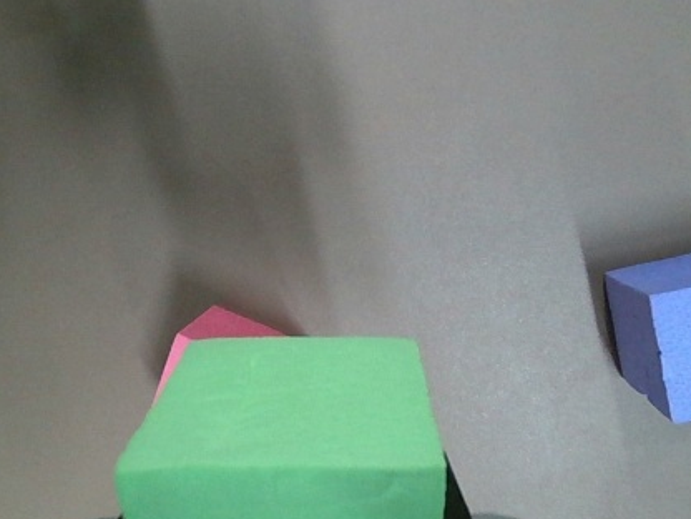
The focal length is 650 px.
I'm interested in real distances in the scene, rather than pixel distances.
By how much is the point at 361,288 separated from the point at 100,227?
14.1 centimetres

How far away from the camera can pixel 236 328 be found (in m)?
0.321

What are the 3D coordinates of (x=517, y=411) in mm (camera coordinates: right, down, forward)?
(91, 80, 341)

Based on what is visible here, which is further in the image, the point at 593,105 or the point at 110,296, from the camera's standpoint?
the point at 110,296

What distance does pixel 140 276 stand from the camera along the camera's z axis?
341mm

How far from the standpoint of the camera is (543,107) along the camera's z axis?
319 millimetres

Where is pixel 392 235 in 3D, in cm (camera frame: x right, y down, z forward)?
(2.4, -1.3, 33.2)

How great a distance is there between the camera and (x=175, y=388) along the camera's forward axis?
0.472 ft

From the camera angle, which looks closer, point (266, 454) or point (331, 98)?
point (266, 454)

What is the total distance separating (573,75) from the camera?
317mm

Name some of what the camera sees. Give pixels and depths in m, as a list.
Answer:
- green block (286, 479): 0.113 m

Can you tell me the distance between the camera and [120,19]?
324mm

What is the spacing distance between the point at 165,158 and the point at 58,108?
0.202 feet

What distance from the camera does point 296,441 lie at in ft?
0.396

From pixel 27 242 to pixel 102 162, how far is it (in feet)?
0.197

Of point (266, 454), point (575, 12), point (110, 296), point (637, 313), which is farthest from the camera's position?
point (110, 296)

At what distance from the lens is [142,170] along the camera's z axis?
334 millimetres

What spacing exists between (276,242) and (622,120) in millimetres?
185
